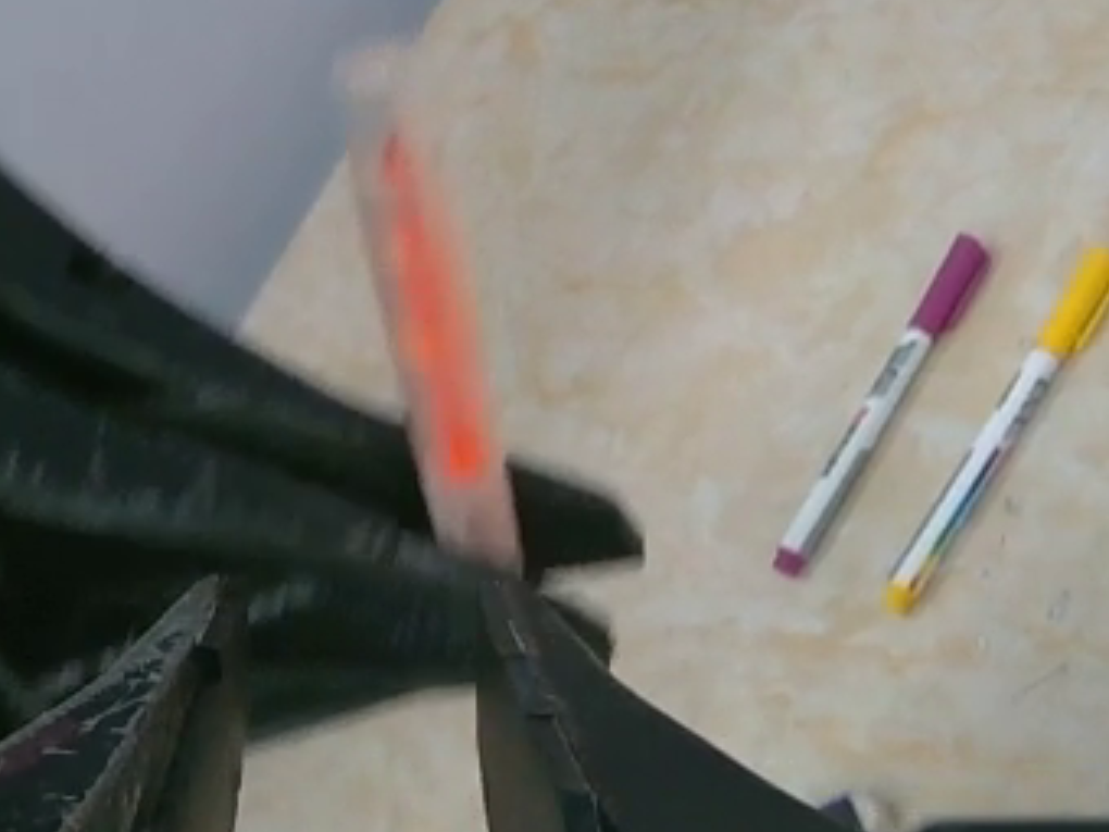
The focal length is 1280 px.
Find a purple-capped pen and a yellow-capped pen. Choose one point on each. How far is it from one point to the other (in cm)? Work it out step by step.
Purple-capped pen: at (960, 275), depth ≈ 45.6 cm
Yellow-capped pen: at (1097, 278), depth ≈ 42.0 cm
Gap in the image plane ≈ 3.1 cm
Depth gap = 45.6 - 42.0 = 3.6 cm
Straight-line distance = √(gap in the image plane² + depth gap²) = √(3.1² + 3.6²) = 4.8 cm
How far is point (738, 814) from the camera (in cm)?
8.2
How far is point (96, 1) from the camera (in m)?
0.744
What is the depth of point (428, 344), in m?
0.136
